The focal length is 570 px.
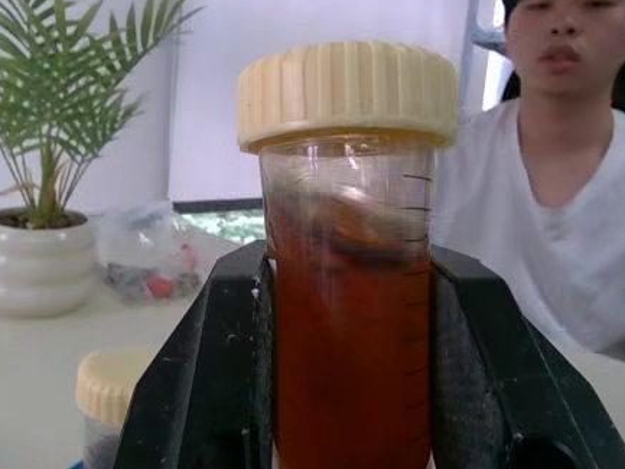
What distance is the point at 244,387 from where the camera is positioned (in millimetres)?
60

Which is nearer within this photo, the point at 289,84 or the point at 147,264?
the point at 289,84

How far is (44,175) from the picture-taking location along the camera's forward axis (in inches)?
19.08

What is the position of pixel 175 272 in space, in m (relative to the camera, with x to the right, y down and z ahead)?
(-0.147, 0.040, 0.604)

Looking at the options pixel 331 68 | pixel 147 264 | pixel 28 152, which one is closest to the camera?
pixel 331 68

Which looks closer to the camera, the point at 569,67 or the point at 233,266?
the point at 233,266

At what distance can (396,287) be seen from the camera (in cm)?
7.6

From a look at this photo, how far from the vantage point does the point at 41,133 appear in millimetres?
453

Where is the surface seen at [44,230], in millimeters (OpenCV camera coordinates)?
(-222, -4, 459)

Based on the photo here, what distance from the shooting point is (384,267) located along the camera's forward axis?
0.075 meters

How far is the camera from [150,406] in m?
0.062

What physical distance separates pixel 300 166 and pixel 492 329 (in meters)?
0.031

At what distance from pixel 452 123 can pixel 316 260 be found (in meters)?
0.026

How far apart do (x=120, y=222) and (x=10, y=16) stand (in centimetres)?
27.6

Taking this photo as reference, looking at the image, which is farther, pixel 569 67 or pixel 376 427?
pixel 569 67

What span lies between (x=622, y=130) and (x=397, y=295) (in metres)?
0.829

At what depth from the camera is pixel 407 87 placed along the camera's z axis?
2.80 inches

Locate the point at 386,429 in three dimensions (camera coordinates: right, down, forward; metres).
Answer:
(0.010, 0.026, 0.076)

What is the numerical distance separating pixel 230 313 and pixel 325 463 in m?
0.026

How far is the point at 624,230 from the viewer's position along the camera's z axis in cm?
75.3

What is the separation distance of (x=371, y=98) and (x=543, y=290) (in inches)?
32.41

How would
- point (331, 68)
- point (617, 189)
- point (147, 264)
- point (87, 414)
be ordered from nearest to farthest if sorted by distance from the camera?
point (331, 68), point (87, 414), point (147, 264), point (617, 189)

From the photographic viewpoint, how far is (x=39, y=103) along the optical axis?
1.425 ft
